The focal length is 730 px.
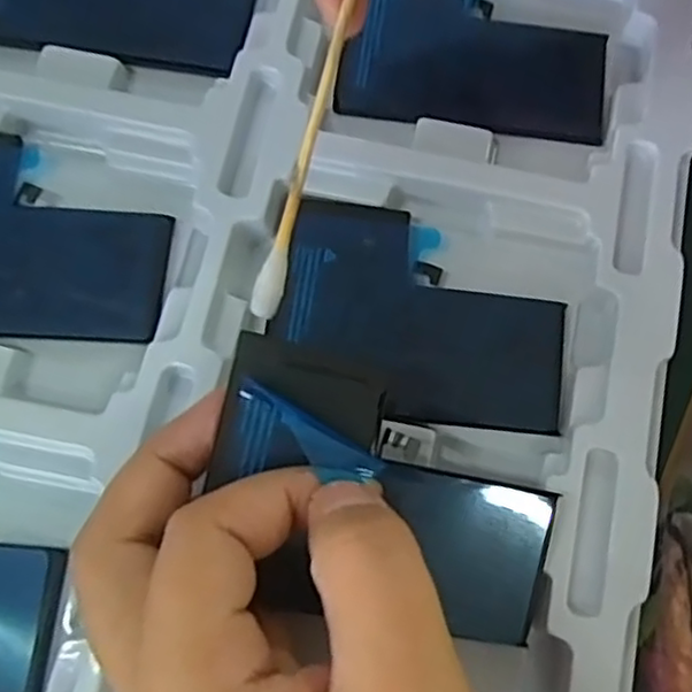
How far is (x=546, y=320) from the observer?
217 mm

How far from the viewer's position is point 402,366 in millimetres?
214

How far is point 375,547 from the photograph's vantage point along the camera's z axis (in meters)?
0.14

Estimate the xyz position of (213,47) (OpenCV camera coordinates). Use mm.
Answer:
(-43, -99, 248)

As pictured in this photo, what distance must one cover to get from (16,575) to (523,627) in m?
0.14

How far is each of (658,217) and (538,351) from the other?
5.7 centimetres

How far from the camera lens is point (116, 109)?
0.785 ft

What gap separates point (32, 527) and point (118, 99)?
0.13 m

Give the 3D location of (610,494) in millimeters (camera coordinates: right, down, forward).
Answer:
(74, 42, 195)

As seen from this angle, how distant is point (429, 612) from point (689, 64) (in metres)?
0.19

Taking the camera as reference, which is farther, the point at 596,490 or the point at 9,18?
the point at 9,18

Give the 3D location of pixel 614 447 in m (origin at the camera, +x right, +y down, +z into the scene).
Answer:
(0.077, 0.029, 0.198)

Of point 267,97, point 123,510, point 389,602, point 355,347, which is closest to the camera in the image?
point 389,602

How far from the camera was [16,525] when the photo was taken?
0.716ft

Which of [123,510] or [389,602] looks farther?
[123,510]

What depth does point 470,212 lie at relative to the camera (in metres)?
0.23

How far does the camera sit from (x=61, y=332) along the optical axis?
0.23m

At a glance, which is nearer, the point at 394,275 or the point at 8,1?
the point at 394,275

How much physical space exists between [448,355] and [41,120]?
5.99 inches

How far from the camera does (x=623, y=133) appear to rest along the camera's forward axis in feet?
0.73

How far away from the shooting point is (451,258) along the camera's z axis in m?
0.23

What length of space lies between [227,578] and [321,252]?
109mm

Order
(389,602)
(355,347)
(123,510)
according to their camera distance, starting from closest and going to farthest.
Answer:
(389,602), (123,510), (355,347)
